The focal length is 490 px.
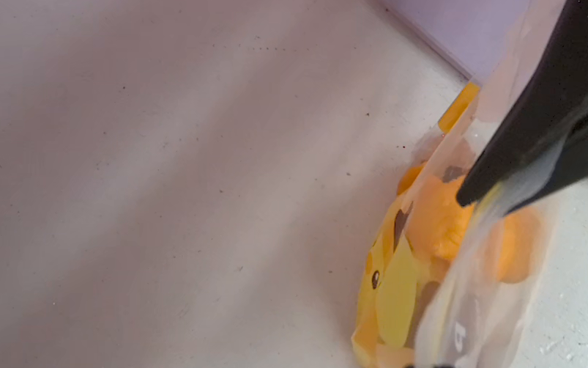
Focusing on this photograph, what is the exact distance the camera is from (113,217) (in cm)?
29.1

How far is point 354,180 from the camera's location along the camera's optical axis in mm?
278

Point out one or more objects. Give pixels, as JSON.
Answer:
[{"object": "crinkly clear resealable bag", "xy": [492, 330]}]

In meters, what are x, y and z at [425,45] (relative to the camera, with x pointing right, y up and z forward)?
(0.083, 0.082, 0.295)

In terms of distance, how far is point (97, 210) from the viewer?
0.29 metres

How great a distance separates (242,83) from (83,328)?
0.450ft

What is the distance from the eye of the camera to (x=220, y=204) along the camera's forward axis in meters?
0.28

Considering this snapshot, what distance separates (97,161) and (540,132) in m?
0.25

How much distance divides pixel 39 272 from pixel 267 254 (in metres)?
0.11

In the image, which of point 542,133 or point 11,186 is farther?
point 11,186

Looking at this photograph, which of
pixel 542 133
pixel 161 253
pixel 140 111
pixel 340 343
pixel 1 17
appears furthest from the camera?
pixel 1 17

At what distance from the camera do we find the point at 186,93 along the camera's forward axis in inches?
12.06

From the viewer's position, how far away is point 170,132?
0.30 m

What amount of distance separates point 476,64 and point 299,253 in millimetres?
149

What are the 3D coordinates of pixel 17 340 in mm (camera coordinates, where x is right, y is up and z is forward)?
(-121, -65, 281)

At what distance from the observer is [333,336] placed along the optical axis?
0.848 feet

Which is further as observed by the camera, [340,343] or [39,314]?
[39,314]

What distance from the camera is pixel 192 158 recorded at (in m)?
0.29
